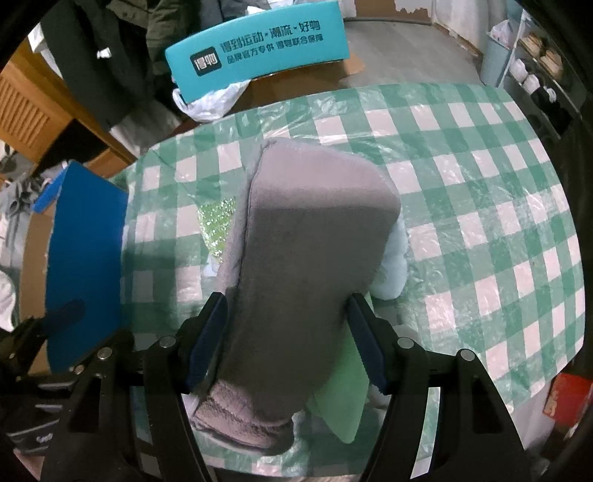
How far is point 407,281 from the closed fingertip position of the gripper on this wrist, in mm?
117

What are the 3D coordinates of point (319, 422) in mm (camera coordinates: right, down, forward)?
(28, 157, 149)

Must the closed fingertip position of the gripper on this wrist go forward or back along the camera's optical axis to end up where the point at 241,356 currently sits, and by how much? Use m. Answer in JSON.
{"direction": "back", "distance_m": 0.020}

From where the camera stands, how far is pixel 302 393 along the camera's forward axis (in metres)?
0.11

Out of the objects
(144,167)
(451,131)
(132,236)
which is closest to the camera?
(451,131)

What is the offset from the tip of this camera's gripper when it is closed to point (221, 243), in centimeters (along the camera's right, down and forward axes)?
(-4.7, -3.4, 2.7)

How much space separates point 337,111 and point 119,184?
32.6 cm

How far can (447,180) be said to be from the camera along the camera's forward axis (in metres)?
0.19

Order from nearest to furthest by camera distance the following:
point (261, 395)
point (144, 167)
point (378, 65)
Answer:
point (261, 395), point (144, 167), point (378, 65)

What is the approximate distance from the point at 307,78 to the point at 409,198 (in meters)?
0.37

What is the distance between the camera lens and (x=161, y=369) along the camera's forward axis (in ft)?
0.19

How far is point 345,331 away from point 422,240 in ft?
0.42

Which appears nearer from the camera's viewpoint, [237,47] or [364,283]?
[364,283]

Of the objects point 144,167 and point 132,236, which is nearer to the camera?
point 132,236

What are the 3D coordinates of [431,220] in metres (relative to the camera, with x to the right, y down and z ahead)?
(0.139, -0.019, 0.189)

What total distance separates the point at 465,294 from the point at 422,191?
0.11m

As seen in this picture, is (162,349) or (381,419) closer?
(162,349)

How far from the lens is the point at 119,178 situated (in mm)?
283

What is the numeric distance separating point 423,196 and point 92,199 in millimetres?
376

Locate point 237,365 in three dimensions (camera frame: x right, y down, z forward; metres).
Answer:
(-0.027, 0.067, 0.107)

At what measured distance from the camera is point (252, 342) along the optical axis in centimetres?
11.1

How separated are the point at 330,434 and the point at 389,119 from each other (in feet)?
1.06

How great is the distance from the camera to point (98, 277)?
20.0cm

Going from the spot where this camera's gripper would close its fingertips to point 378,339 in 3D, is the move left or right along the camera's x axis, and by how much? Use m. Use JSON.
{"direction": "right", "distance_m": 0.034}

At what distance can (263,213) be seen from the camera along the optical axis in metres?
0.13

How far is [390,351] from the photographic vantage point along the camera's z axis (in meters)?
0.07

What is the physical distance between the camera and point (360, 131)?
0.22 m
